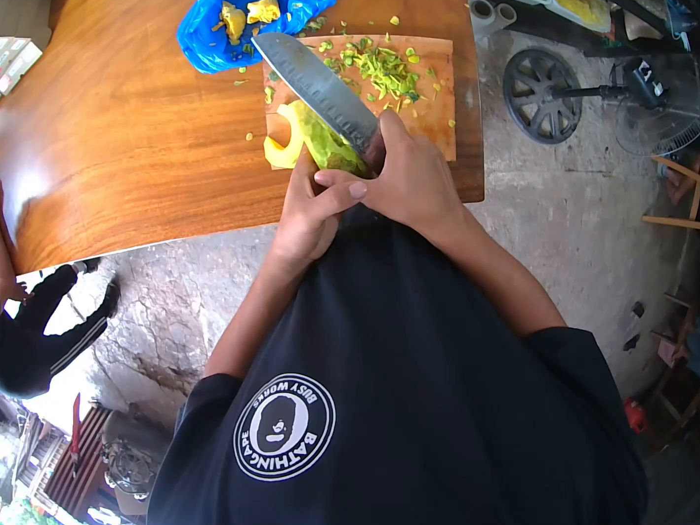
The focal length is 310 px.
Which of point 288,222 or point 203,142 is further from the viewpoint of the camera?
point 203,142

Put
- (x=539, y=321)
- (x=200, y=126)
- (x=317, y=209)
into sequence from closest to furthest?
(x=317, y=209) → (x=539, y=321) → (x=200, y=126)

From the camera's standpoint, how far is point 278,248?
0.296 m

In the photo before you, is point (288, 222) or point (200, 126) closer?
point (288, 222)

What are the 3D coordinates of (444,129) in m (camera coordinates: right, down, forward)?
(0.183, -0.258, 0.532)

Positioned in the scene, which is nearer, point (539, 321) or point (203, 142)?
point (539, 321)

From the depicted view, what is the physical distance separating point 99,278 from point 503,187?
2524mm

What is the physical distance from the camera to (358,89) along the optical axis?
0.490m

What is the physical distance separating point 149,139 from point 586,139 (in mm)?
2002

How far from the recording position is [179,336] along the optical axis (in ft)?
5.639

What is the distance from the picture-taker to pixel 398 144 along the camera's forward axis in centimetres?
26.7

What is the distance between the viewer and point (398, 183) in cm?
27.6

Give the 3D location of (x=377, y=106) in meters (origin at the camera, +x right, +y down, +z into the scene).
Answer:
(0.050, -0.289, 0.510)

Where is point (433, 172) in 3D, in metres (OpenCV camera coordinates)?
(0.080, -0.086, 0.275)

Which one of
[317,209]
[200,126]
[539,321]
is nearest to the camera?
[317,209]

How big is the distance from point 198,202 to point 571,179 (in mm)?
1798

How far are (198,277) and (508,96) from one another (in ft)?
6.175

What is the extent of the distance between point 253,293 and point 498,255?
0.274 metres

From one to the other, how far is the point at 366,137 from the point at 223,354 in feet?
0.952

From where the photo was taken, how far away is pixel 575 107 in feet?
3.846

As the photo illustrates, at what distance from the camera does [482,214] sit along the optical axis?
1394mm

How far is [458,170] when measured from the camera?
59.4 cm

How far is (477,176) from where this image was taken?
596 mm
